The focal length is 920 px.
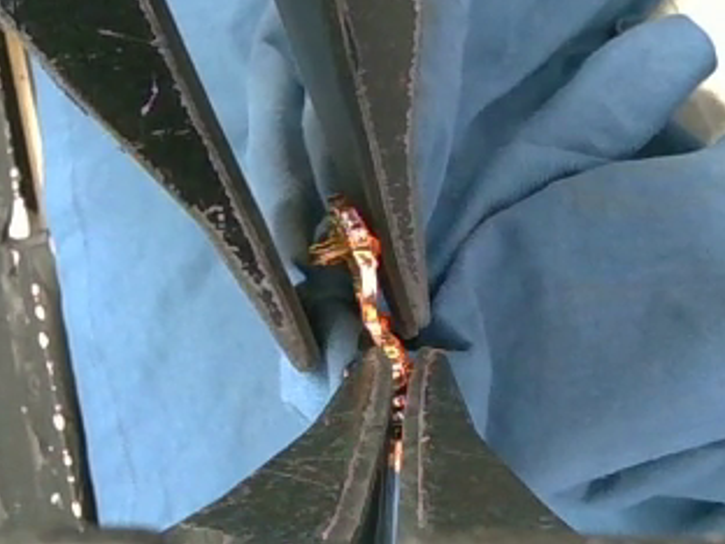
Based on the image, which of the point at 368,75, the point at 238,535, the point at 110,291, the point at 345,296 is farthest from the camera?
the point at 110,291

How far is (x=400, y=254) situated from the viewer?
0.153 metres

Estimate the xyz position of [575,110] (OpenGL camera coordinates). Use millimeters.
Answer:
(56, 42, -236)

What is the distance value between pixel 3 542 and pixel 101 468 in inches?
14.58

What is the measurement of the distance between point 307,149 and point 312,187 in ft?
0.037

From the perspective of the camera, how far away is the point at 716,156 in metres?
0.230

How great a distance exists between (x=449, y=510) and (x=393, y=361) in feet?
0.192

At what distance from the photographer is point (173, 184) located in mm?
133

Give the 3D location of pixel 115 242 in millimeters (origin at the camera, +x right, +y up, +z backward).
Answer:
(-106, 13, -404)

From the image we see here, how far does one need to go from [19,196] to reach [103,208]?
5.9 centimetres

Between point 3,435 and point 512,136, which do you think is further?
point 3,435

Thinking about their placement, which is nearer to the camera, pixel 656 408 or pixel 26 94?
pixel 656 408

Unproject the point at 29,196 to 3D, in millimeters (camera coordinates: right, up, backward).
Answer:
(-156, 36, -443)

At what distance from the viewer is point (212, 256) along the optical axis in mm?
377

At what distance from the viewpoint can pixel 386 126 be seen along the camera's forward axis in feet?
0.453

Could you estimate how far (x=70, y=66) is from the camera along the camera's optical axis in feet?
0.382

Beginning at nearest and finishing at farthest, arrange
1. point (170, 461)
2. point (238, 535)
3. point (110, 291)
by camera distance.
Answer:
1. point (238, 535)
2. point (170, 461)
3. point (110, 291)

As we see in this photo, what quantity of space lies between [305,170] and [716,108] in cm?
16.1

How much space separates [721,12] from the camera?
29.2 cm

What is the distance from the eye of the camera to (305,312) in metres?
0.168

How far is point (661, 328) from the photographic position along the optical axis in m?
0.207

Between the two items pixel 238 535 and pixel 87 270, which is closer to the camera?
pixel 238 535

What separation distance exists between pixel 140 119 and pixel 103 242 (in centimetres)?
29.4
